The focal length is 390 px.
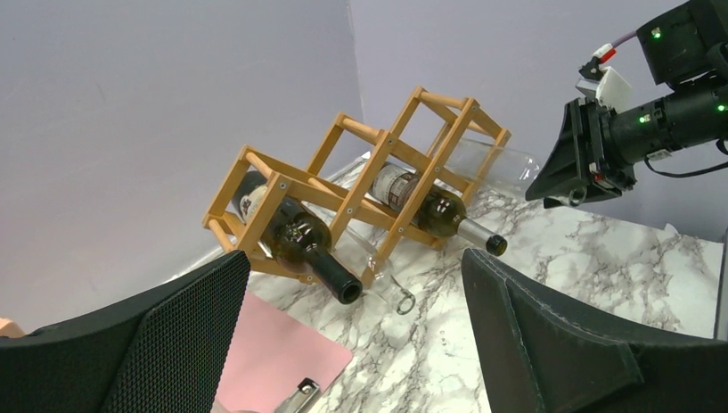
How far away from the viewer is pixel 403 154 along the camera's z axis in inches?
21.10

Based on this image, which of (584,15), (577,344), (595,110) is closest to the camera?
(577,344)

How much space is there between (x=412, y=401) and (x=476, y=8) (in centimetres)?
64.5

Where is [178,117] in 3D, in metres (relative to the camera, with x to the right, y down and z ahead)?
(-0.303, -0.146, 0.636)

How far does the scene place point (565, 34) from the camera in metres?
0.61

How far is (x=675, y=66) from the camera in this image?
0.34m

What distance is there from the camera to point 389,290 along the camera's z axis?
0.58 meters

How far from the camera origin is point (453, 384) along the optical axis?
445mm

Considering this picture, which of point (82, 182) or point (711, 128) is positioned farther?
point (82, 182)

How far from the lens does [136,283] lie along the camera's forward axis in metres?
0.66

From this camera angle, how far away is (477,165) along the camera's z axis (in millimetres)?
612

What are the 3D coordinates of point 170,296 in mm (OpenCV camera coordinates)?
(-47, 22, 95)

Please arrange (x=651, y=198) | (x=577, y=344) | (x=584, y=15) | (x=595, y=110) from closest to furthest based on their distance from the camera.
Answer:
(x=577, y=344) → (x=595, y=110) → (x=584, y=15) → (x=651, y=198)

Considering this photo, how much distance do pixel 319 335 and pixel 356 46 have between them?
65.7 centimetres

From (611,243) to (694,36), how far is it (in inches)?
14.37

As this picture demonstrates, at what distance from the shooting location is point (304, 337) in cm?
53.5

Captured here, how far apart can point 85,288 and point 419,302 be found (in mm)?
515

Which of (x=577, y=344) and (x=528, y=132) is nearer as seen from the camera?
(x=577, y=344)

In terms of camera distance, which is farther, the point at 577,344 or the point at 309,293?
the point at 309,293

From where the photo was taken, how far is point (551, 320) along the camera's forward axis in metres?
0.08

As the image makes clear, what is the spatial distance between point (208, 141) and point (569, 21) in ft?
2.08

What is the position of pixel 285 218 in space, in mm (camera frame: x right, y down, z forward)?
(-93, 14, 462)

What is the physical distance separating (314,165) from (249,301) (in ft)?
0.78
